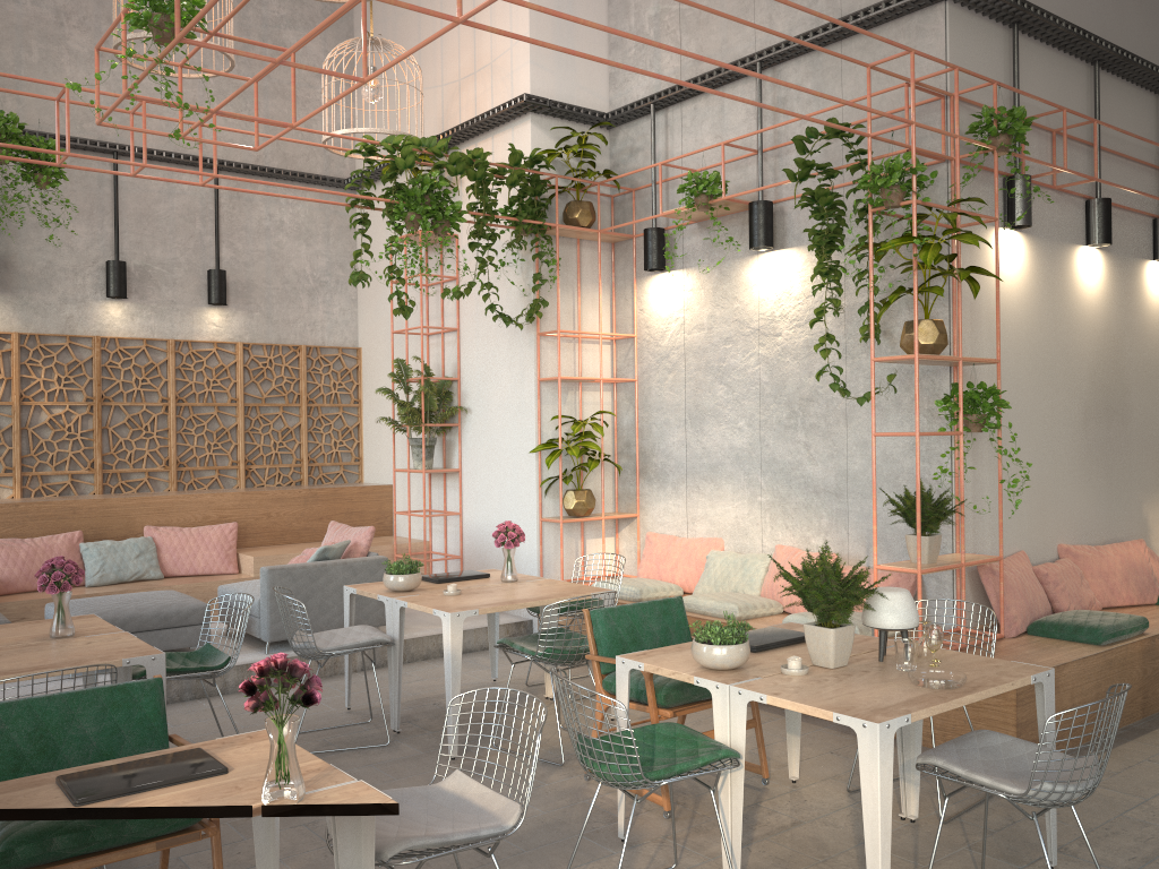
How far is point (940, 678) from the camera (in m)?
3.888
